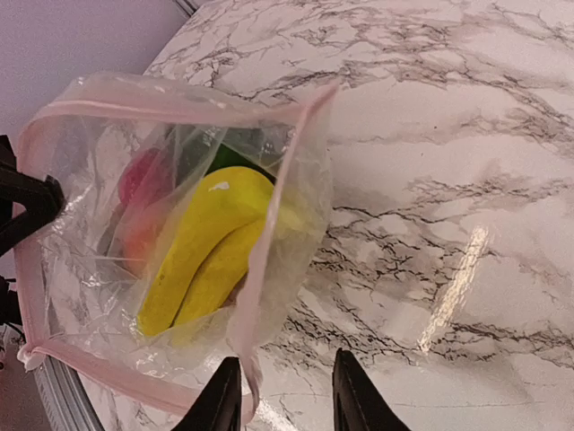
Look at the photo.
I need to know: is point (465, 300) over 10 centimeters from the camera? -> Yes.
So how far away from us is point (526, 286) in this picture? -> 14.3 centimeters.
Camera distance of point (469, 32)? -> 22.9 centimeters.
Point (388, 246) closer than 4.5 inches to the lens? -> No.
